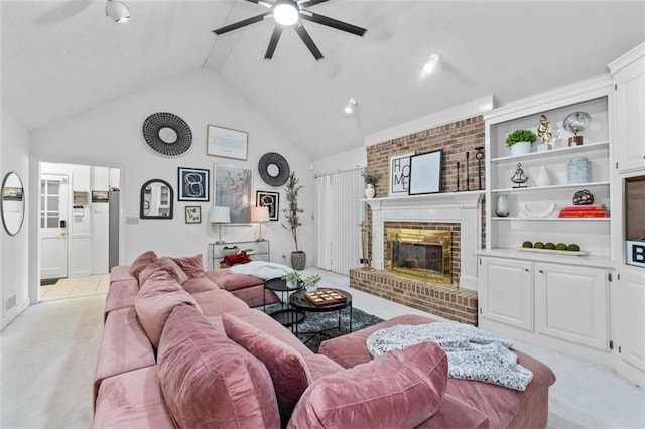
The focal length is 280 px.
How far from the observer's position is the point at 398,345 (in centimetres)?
167

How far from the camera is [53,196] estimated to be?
5434 mm

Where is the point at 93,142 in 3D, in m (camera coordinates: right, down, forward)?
(-3.56, -1.12, 4.40)

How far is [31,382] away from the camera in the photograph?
7.01 ft

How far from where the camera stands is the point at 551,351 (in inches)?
103

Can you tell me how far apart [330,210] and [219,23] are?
3.82 meters

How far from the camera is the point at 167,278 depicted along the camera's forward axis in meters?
2.25

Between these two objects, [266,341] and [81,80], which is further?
[81,80]

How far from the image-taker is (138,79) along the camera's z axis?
4.20 m

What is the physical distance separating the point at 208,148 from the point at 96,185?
8.82 feet

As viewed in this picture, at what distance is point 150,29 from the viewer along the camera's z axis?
122 inches

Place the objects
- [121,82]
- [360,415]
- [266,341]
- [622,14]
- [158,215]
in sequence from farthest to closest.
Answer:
[158,215]
[121,82]
[622,14]
[266,341]
[360,415]

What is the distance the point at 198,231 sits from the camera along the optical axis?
17.2 ft

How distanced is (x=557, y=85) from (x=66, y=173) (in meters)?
7.83

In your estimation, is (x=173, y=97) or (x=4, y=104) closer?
(x=4, y=104)

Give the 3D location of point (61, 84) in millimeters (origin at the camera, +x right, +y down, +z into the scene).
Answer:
(-2967, -1486, 3230)

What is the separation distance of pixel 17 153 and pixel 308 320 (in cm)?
415

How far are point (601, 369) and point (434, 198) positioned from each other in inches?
92.4

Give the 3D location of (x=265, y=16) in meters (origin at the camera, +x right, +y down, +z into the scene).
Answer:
(-0.47, -1.65, 2.36)

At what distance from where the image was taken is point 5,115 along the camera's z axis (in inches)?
126

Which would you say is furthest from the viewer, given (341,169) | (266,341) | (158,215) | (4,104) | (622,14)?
(341,169)

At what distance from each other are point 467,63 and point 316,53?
1.71 metres

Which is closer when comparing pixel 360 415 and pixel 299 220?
pixel 360 415
